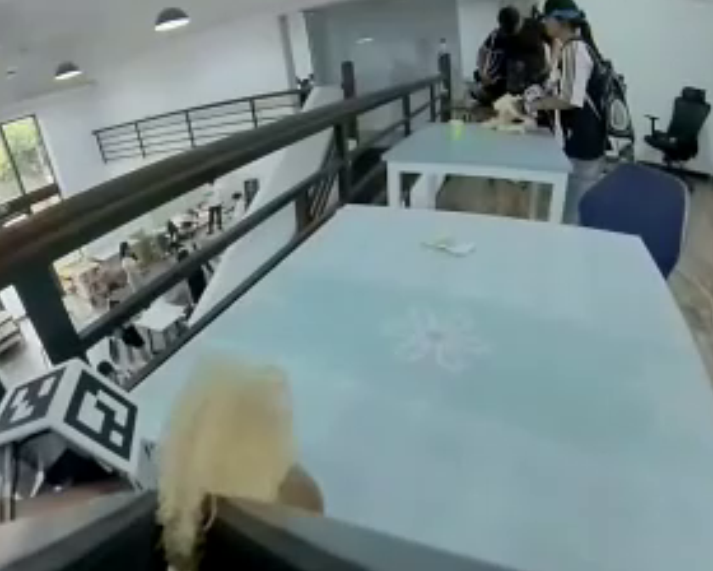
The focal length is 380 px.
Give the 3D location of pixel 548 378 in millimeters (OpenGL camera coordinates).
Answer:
(266, -119, -540)

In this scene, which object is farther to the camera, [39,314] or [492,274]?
[492,274]

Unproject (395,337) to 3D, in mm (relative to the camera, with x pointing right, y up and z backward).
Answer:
(62, -79, -614)

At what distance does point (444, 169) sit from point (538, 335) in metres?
1.223

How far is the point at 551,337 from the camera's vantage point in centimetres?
61.8

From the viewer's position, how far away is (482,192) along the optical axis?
3.637 meters

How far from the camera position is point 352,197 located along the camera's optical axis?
5.708ft

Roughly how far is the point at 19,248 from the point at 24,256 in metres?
0.014

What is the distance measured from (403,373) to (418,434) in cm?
10.5

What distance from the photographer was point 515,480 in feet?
1.317

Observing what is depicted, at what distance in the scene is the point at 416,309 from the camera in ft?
2.235

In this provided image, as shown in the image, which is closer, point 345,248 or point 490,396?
point 490,396

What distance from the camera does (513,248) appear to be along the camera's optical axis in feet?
2.924

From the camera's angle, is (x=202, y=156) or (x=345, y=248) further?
(x=345, y=248)

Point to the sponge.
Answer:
[227,442]

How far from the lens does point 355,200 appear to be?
1770mm

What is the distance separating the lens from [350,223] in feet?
3.423

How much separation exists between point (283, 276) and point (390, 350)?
0.309 meters
